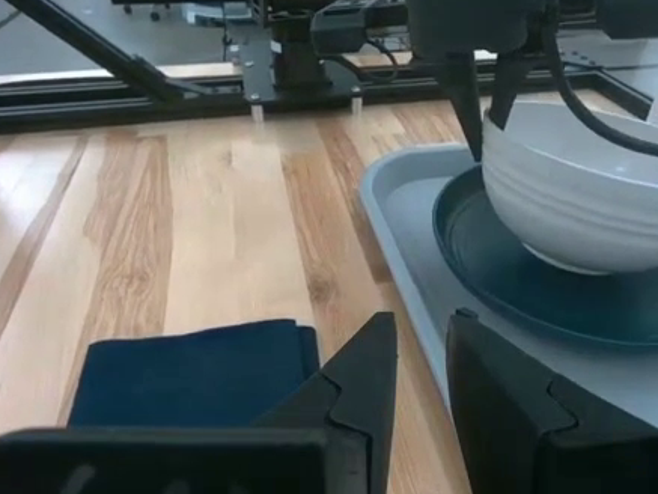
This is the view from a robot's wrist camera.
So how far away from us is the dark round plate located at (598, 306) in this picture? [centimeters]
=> It's about 28.4 cm away.
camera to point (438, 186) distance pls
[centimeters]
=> Roughly 40.8 cm from the viewpoint.
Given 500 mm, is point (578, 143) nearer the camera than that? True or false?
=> true
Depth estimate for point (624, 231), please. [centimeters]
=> Its depth is about 23.9 cm.
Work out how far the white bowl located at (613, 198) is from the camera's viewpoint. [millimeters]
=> Close to 232 mm.
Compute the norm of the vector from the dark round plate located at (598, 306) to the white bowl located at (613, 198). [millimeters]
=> About 82 mm.
